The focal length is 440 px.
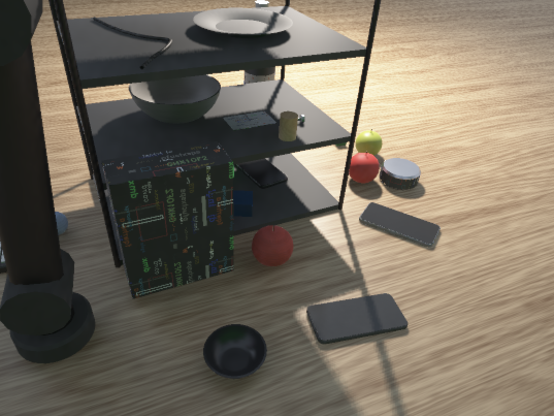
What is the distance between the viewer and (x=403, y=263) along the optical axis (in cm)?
77.4

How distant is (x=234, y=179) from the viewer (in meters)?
0.937

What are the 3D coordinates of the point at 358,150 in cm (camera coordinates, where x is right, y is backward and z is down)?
(19.3, -105.4, -13.7)

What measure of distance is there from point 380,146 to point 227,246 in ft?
1.684

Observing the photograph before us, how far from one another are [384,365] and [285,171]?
0.488 meters

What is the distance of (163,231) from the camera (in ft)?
2.049

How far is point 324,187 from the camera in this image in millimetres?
932

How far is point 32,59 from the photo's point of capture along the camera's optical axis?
0.402 metres

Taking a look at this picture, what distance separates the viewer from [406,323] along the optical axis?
658 mm

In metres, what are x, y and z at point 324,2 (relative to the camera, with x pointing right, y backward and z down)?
(0.250, -2.363, -1.083)

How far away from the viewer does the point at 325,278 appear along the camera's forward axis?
0.734 metres

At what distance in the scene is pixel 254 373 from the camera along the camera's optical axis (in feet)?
1.917

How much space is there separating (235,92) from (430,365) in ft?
2.067

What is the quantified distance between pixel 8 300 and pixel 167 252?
0.695 ft

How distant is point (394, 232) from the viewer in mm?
832

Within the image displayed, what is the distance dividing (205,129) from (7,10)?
0.448m

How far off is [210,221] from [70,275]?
202 millimetres

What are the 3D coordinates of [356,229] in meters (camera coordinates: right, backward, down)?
(0.151, -0.842, 0.041)
